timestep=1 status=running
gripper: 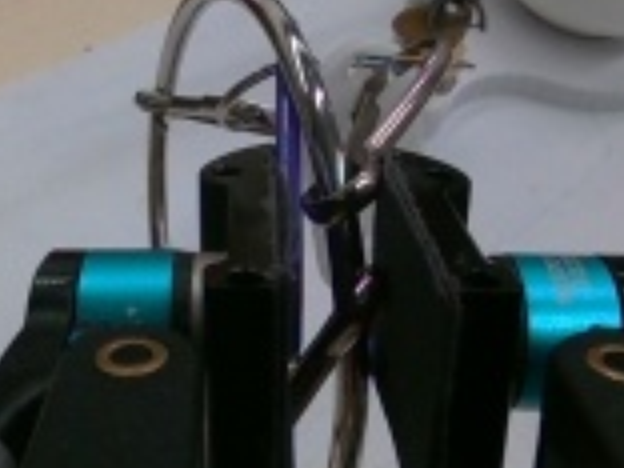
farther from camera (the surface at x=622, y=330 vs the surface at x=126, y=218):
the surface at x=126, y=218
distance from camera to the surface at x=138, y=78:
41.9 cm
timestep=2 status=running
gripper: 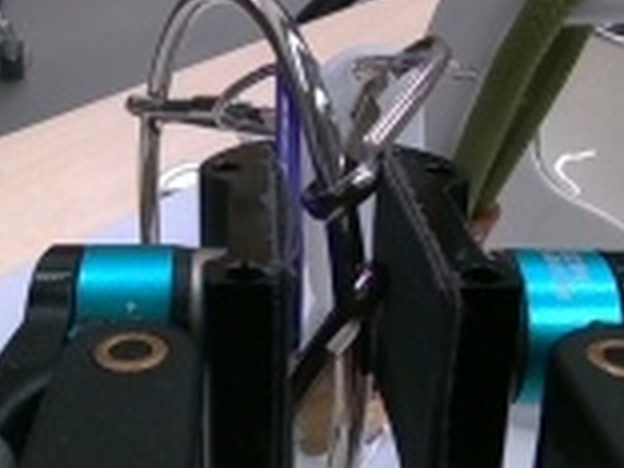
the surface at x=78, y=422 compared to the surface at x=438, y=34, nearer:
the surface at x=78, y=422
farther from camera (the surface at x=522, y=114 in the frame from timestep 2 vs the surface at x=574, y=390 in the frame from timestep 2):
the surface at x=522, y=114 in the frame from timestep 2
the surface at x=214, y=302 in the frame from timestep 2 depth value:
8.2 cm
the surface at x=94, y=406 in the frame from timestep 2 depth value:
6.4 cm
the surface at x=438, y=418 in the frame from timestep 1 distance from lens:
8.3 cm
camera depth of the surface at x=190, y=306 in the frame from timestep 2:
8.4 cm
